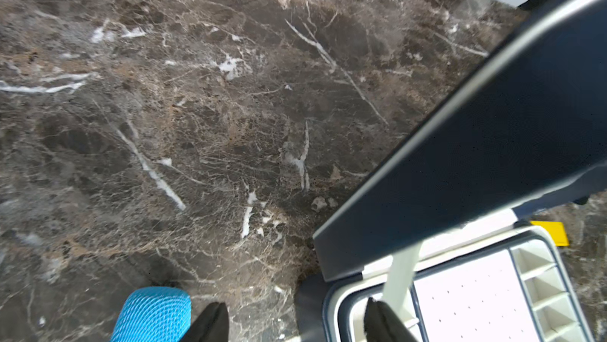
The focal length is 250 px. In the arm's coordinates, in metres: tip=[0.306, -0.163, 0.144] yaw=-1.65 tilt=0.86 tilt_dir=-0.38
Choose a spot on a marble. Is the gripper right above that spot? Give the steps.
Marble: at (178, 97)
Spot straight below the gripper: (247, 286)
Offset right in the image: about -0.073 m
Offset up in the image: about 0.155 m
Image right, in the arm's axes = (cos(yaw), sin(yaw)) = (cos(-1.65), sin(-1.65)) = (-0.079, -0.997)
Image up, in the arm's axes = (-sin(yaw), cos(yaw)) = (0.997, -0.079)
Move = offset right * image right + offset up * image up = -0.073 * (-0.079, -0.997) + 0.155 * (0.997, -0.079) = (0.160, 0.061) m
New position = tip + move = (0.306, -0.163) + (0.160, 0.061) = (0.466, -0.102) m
Length of the move = sqrt(0.160^2 + 0.061^2) = 0.171 m
Lined up (within 0.02 m)? 0.171 >= 0.02, so no
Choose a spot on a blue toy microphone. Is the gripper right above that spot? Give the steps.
Blue toy microphone: at (155, 316)
Spot straight below the gripper: (247, 286)
Offset right in the image: about -0.060 m
Offset up in the image: about -0.012 m
Image right, in the arm's axes = (cos(yaw), sin(yaw)) = (cos(-1.65), sin(-1.65)) = (-0.079, -0.997)
Image up, in the arm's axes = (-sin(yaw), cos(yaw)) = (0.997, -0.079)
Move = offset right * image right + offset up * image up = -0.060 * (-0.079, -0.997) + (-0.012) * (0.997, -0.079) = (-0.007, 0.061) m
New position = tip + move = (0.306, -0.163) + (-0.007, 0.061) = (0.299, -0.102) m
Length of the move = sqrt((-0.007)^2 + 0.061^2) = 0.061 m
Lined up (within 0.02 m)? 0.061 >= 0.02, so no
